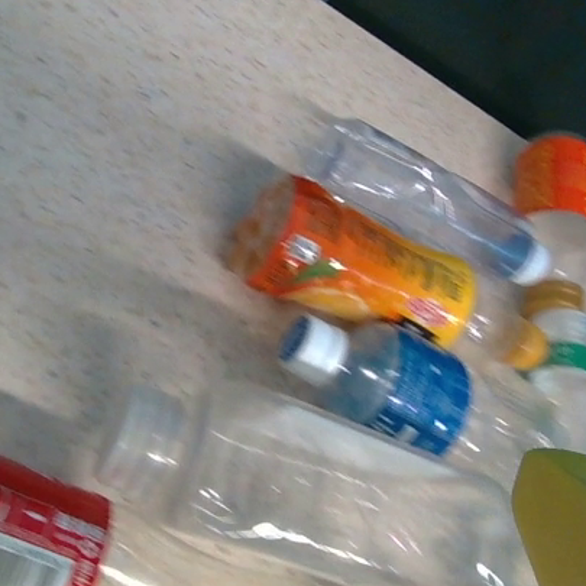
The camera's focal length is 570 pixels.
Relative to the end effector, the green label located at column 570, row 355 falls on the right.
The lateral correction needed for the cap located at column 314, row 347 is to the right.
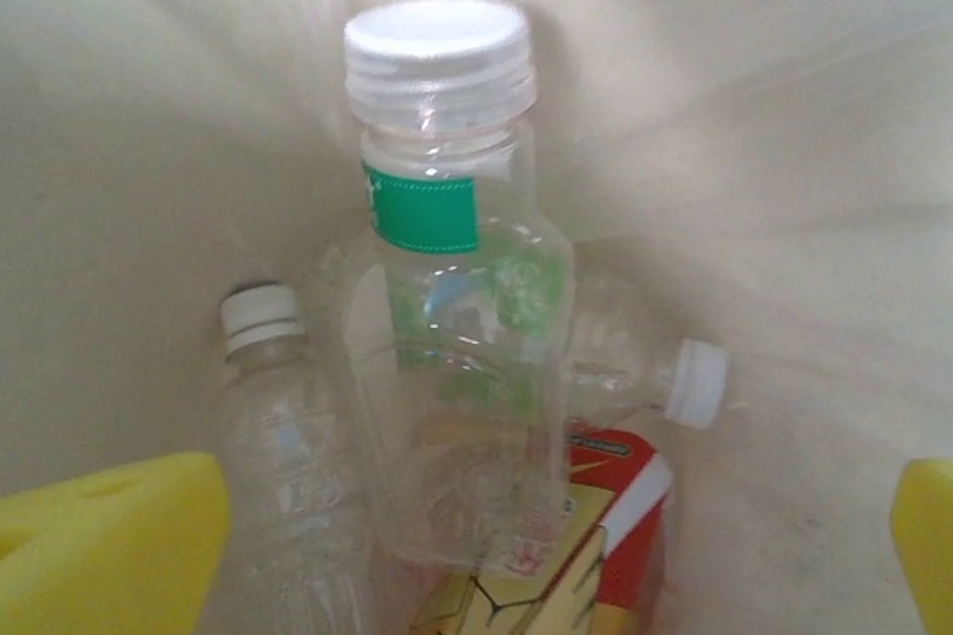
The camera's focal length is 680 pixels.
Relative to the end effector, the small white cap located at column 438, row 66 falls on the left.
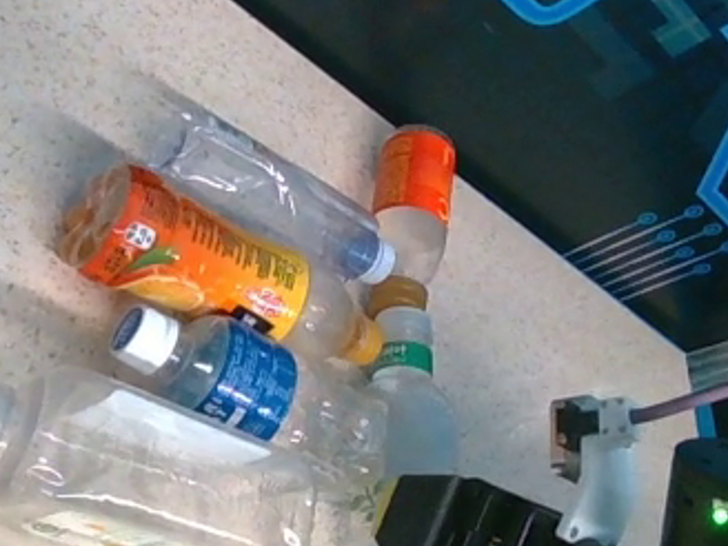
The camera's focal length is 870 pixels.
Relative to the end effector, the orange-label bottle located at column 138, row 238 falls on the left.
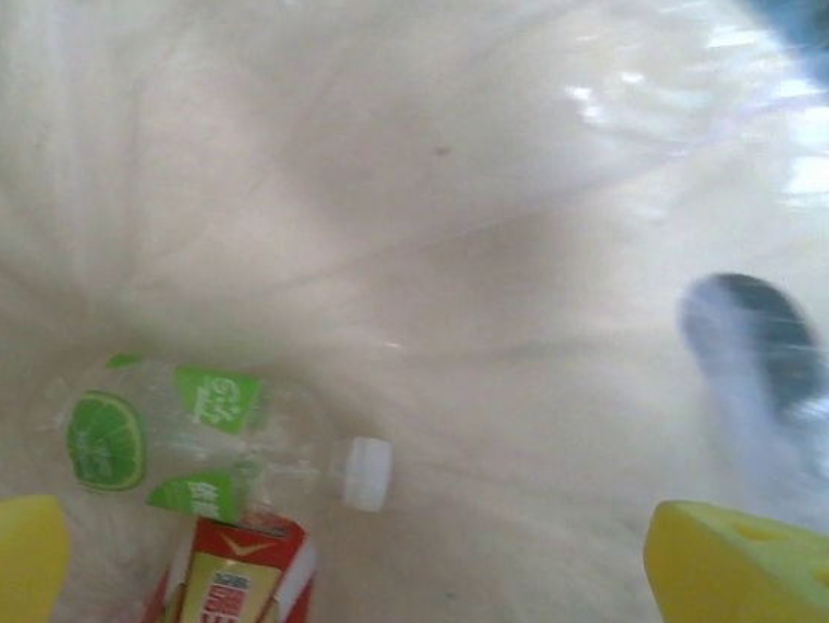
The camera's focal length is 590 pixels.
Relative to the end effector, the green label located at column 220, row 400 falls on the left.
